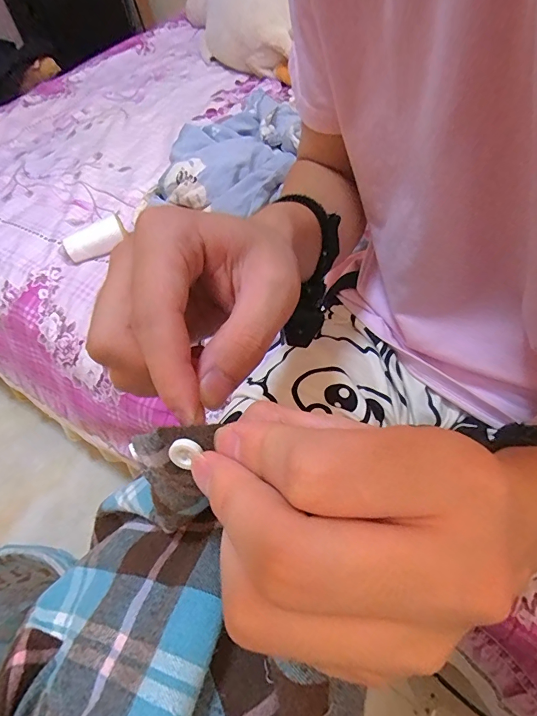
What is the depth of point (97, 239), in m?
0.749
